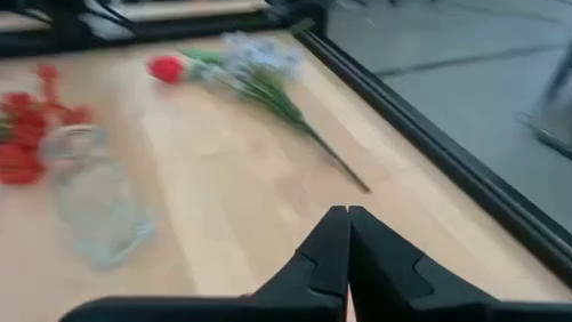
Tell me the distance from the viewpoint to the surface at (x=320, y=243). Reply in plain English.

The distance between the lens and the surface at (x=320, y=243) is 77mm.

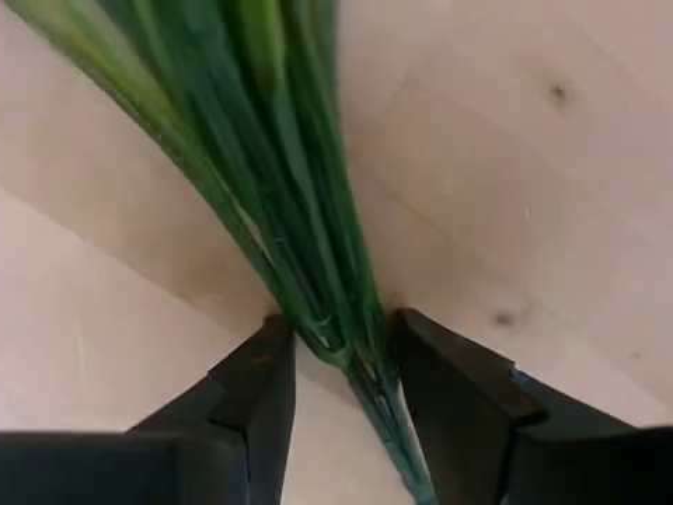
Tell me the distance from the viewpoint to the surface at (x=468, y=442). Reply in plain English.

The distance between the lens and the surface at (x=468, y=442) is 70mm.

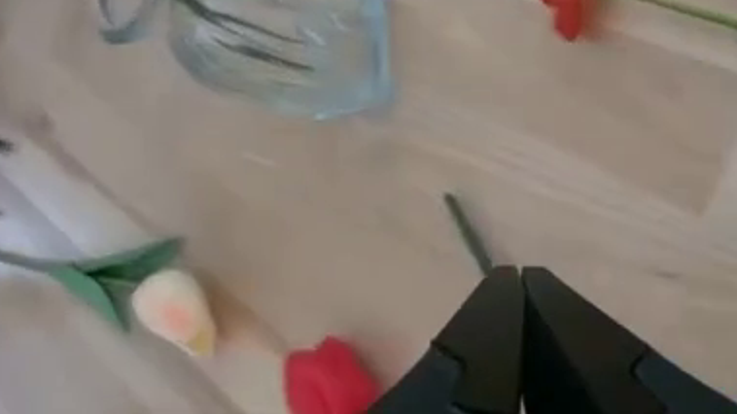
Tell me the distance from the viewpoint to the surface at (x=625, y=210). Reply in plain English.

The distance between the lens and the surface at (x=625, y=210) is 213mm.

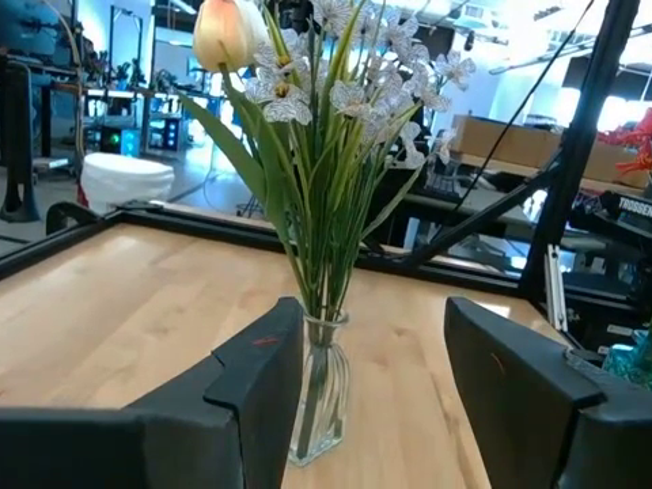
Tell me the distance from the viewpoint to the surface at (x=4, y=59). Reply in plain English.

The distance between the lens and the surface at (x=4, y=59) is 2875mm.

